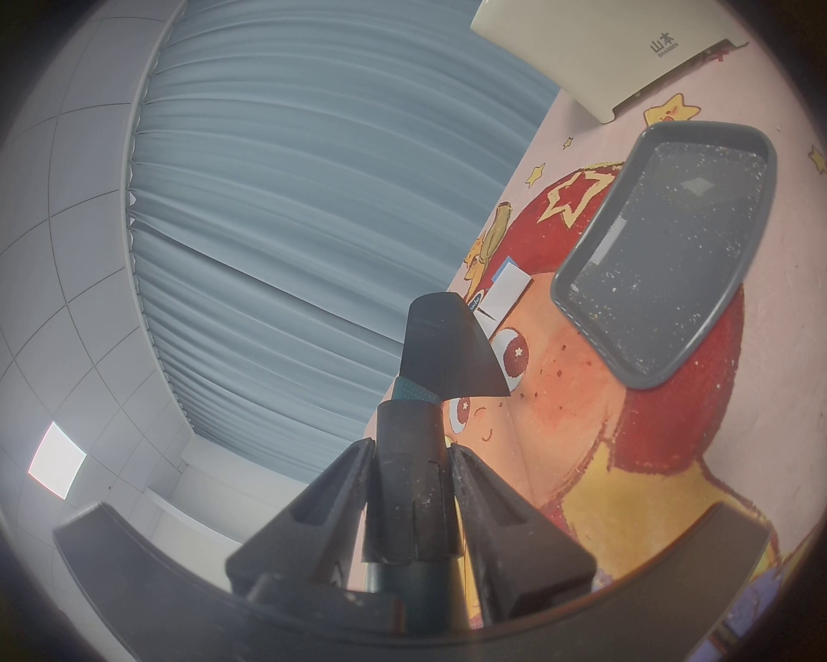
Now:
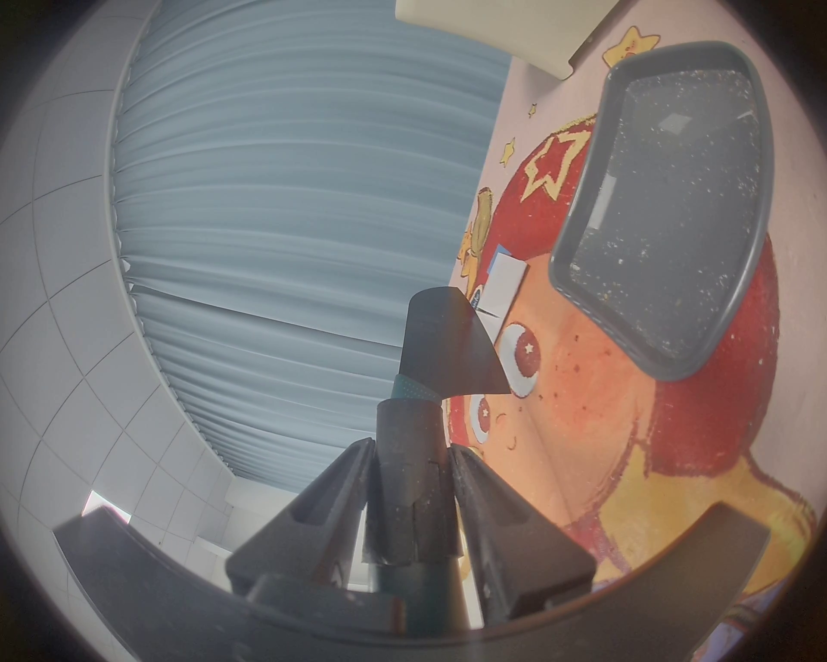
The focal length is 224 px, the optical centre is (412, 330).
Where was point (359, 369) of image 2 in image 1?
[341, 350]
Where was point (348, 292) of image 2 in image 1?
[347, 272]
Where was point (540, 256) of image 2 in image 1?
[545, 273]
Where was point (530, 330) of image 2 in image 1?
[522, 336]
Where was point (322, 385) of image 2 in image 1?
[301, 359]
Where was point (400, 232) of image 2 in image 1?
[411, 225]
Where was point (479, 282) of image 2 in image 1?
[482, 287]
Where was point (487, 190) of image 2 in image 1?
[507, 205]
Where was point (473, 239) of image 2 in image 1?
[483, 247]
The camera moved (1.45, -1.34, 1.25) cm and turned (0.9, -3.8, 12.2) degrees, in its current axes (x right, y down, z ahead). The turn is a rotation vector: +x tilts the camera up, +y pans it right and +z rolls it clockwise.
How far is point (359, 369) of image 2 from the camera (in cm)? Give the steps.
Same point in image 1: (341, 350)
Lens distortion: small
With the camera's turn undone = (341, 350) rotated by (-0.9, 3.8, -12.2) degrees = (363, 366)
Disparity in x = 363 − 359 = 4 px, too small to triangulate
Depth by eye ≈ 121.4 cm
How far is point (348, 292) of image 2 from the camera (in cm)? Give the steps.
Same point in image 1: (347, 272)
Lens distortion: small
With the camera's turn undone = (347, 272) rotated by (-0.9, 3.8, -12.2) degrees = (353, 290)
Disparity in x = 353 − 348 = 5 px, too small to triangulate
Depth by eye ≈ 97.5 cm
